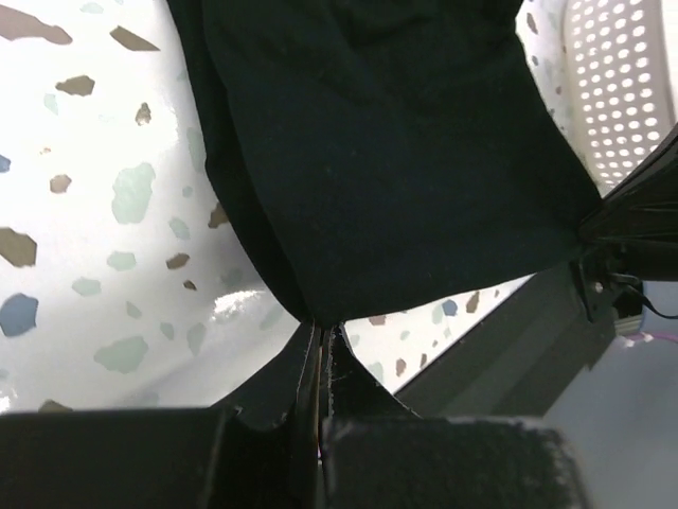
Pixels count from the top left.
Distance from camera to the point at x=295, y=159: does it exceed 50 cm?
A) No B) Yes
A
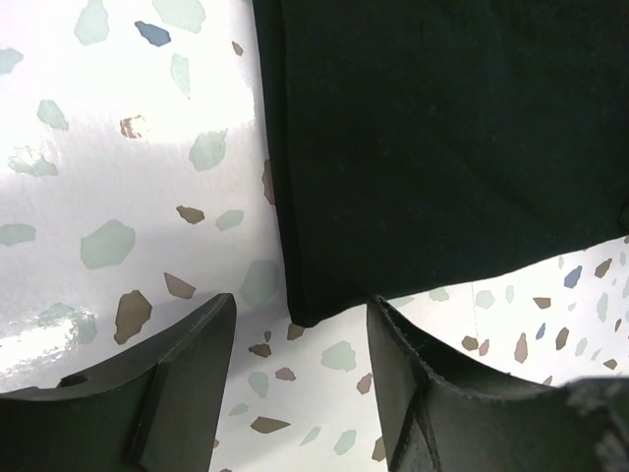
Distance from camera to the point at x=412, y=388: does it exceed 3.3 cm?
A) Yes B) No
A
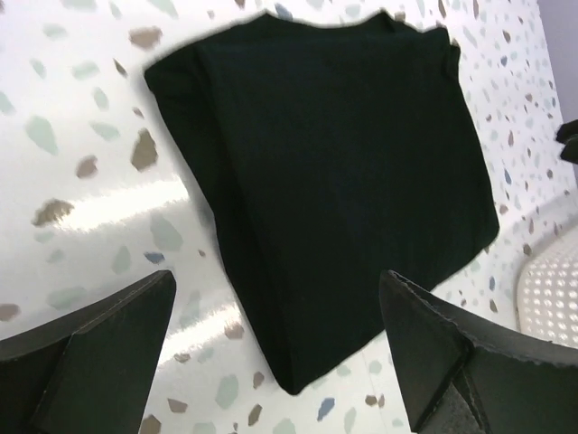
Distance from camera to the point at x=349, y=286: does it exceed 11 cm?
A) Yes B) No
A
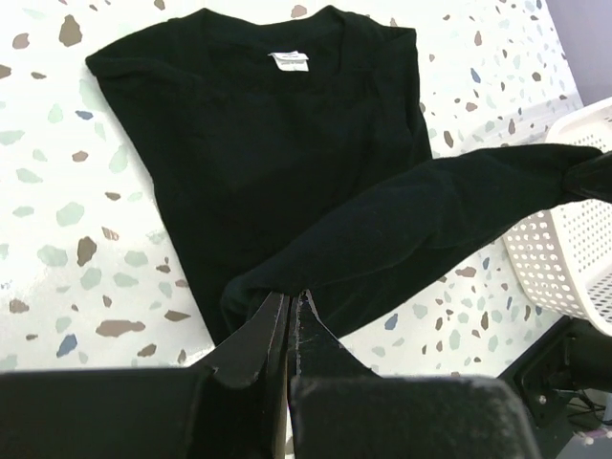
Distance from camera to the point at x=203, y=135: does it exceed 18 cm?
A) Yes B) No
A
